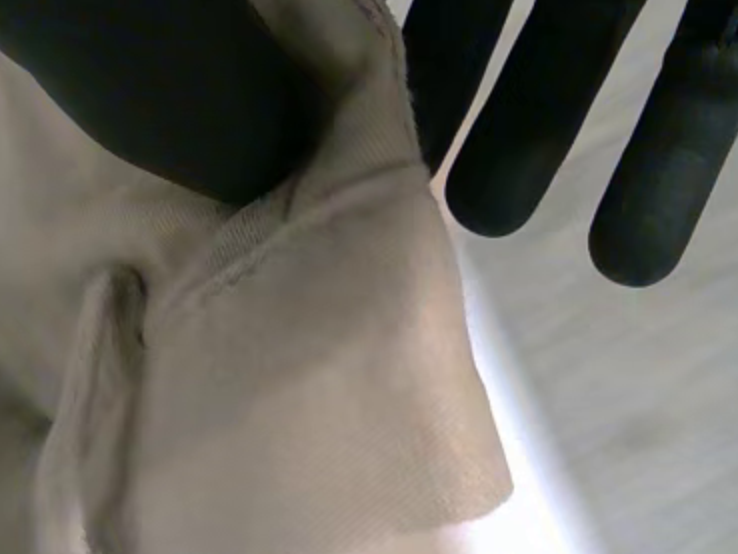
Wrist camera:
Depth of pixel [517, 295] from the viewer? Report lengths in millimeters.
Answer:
about 606 millimeters
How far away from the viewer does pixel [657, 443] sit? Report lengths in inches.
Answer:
about 21.5 inches
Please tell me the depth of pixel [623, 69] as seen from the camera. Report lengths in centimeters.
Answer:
about 58.1 centimeters
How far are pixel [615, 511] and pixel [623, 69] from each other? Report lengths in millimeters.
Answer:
about 323 millimeters
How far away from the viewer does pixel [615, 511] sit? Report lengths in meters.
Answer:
about 0.556 meters
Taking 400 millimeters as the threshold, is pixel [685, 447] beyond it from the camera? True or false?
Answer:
true
